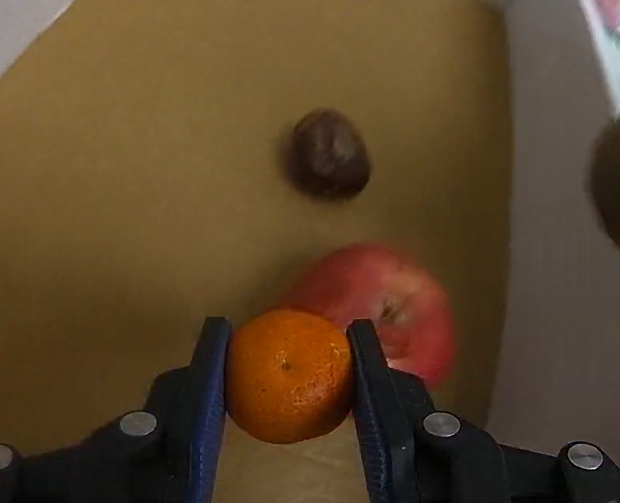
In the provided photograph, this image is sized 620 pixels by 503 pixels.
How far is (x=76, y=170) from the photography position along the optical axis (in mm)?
200

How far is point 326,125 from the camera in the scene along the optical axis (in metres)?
0.220

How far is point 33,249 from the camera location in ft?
0.593

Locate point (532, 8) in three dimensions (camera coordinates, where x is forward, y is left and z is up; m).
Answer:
(0.314, -0.178, 0.185)

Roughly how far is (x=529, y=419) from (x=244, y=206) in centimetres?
16.0

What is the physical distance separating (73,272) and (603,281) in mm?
216

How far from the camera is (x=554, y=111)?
24.7cm

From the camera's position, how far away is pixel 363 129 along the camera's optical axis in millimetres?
261

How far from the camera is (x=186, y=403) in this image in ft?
0.278

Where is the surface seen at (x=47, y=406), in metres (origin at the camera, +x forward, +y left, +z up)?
(0.159, 0.100, -0.062)

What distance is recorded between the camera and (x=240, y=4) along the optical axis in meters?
0.276

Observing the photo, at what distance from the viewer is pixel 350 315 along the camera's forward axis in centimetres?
15.5

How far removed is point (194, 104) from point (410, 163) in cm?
12.1

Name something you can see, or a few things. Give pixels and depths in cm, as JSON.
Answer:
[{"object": "small round orange mandarin", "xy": [287, 377], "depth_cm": 9.9}, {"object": "dark brown round fruit", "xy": [331, 158], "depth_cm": 21.7}, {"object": "red apple", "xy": [386, 296], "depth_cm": 16.2}]

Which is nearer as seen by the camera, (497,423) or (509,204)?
(497,423)

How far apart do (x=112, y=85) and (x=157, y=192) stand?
6.9 centimetres

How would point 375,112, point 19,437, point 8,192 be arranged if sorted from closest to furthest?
1. point 19,437
2. point 8,192
3. point 375,112

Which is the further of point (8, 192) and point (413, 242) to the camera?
point (413, 242)
